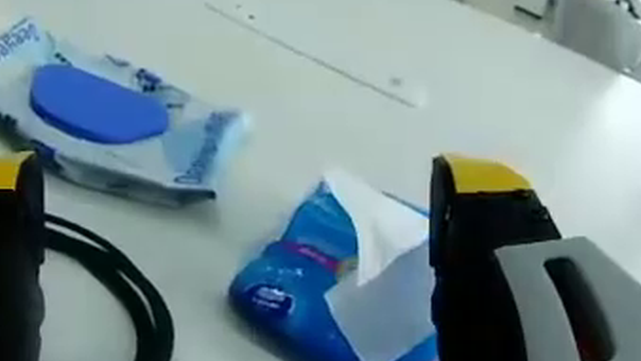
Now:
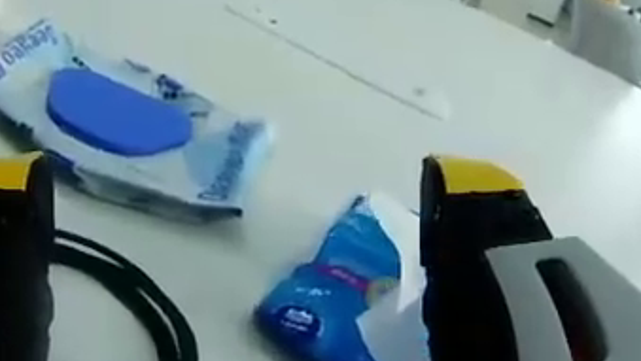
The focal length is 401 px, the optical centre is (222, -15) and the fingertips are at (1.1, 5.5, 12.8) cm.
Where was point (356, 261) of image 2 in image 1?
[325, 241]
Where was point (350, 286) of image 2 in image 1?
[320, 265]
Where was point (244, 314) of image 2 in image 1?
[219, 294]
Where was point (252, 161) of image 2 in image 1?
[226, 148]
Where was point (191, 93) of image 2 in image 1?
[169, 86]
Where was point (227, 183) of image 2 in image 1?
[202, 168]
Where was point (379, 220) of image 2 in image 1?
[337, 197]
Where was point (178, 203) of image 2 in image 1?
[155, 187]
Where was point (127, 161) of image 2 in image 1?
[106, 148]
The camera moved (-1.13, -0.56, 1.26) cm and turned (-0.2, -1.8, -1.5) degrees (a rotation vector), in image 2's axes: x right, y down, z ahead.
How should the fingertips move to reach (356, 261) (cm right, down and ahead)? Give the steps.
Same point in image 1: (325, 241)
Lens distortion: too large to triangulate
Depth by eye ≈ 14.3 cm
Right of the camera ≈ 6.1 cm
Down from the camera ≈ 12.5 cm
From the fingertips = (right, down, depth) - fingertips = (6.1, 12.5, 14.3) - (1.1, 5.5, 12.8) = (5.0, 7.0, 1.5) cm
Between the fingers? no
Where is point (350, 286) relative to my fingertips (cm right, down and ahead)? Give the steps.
Same point in image 1: (320, 265)
Lens distortion: too large to triangulate
Depth by eye ≈ 13.5 cm
Right of the camera ≈ 5.7 cm
Down from the camera ≈ 13.4 cm
From the fingertips = (right, down, depth) - fingertips = (5.7, 13.4, 13.5) - (1.1, 5.5, 12.8) = (4.6, 7.9, 0.7) cm
Between the fingers? no
